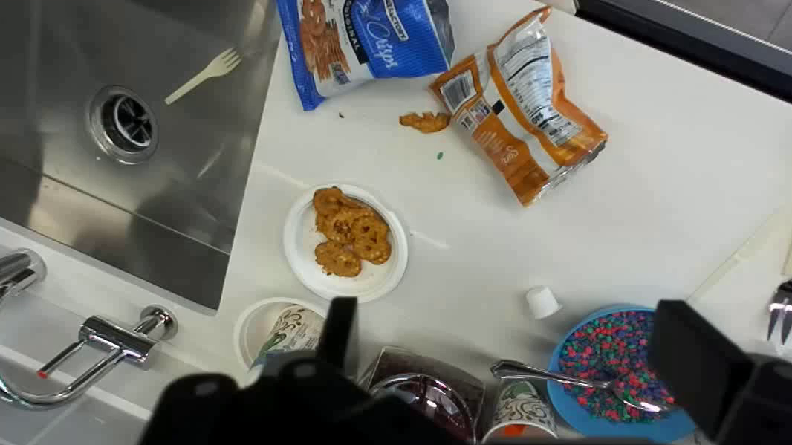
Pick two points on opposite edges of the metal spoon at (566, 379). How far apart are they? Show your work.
Actual size ≈ 19.2 cm
Endpoints: (496, 364), (667, 402)
Size in the image = √((667 − 496)² + (402 − 364)²) = 175 px
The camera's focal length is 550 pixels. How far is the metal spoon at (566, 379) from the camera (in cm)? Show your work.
Depth = focal length × actual size / size in the image = 550 × 19.2 / 175 = 60.3 cm
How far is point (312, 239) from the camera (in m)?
0.663
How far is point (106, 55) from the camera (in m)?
0.813
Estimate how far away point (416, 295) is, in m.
0.662
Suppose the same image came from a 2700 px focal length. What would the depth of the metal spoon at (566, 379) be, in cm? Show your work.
Depth = focal length × actual size / size in the image = 2700 × 19.2 / 175 = 296.2 cm
